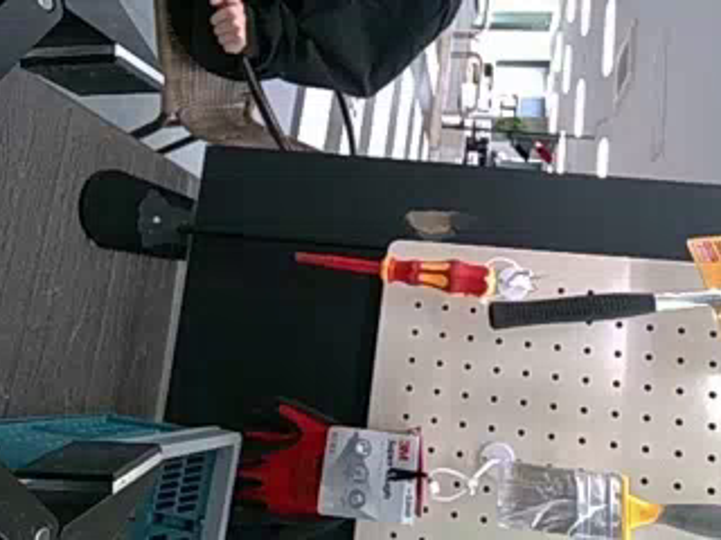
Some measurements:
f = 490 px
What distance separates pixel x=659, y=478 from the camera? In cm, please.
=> 41.4 cm.
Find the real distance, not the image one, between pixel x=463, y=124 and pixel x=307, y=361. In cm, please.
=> 481.7 cm.
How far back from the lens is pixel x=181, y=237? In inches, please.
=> 22.9 in.
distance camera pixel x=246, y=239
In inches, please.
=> 22.7 in.
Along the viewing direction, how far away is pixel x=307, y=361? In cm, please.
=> 52.9 cm.
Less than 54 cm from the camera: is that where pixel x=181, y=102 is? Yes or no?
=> No.
